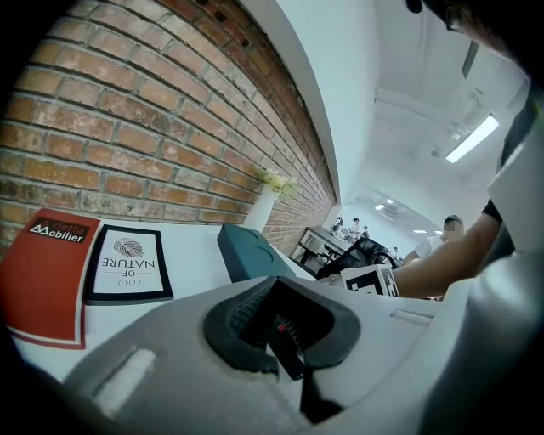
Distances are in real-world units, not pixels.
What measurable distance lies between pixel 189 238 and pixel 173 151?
25.4 centimetres

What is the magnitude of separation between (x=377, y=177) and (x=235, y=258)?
132.14 inches

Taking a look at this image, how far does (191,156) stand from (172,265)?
0.30m

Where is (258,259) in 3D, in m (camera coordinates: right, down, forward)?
(-0.039, 0.117, 0.323)

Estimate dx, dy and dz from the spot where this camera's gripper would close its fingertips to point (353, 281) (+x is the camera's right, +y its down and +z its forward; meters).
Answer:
(0.110, 0.046, 0.050)

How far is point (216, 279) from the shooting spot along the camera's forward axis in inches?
10.76

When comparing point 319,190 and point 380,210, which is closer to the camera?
point 319,190

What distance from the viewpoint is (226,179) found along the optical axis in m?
0.46

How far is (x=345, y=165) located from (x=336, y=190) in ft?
2.21

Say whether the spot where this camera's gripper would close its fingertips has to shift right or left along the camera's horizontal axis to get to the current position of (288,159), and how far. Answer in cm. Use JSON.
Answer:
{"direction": "right", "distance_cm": 7.5}

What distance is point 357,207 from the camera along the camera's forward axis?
367.2cm

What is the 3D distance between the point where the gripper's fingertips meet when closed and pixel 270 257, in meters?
0.27

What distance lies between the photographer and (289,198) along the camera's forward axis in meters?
0.93

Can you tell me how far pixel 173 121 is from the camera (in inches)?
9.15

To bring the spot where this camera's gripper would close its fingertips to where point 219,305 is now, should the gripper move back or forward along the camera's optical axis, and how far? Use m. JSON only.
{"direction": "back", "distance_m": 0.053}

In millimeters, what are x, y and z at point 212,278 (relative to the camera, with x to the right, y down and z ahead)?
(-144, 151, 270)

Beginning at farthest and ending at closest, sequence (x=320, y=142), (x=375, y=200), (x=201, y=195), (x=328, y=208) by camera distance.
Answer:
(x=375, y=200) → (x=328, y=208) → (x=320, y=142) → (x=201, y=195)

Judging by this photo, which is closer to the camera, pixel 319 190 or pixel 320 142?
pixel 320 142

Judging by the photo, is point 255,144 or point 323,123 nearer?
point 255,144

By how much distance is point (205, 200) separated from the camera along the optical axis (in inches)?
16.84

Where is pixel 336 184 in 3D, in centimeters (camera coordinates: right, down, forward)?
(80.1, -38.3, 152.9)

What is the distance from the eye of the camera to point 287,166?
2.333 ft

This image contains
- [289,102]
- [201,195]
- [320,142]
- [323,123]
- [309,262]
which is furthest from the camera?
[309,262]

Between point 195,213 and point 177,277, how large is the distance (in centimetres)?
25.6

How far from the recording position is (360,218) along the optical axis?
361.4 cm

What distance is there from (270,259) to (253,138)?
438mm

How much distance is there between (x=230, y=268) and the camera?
0.30 meters
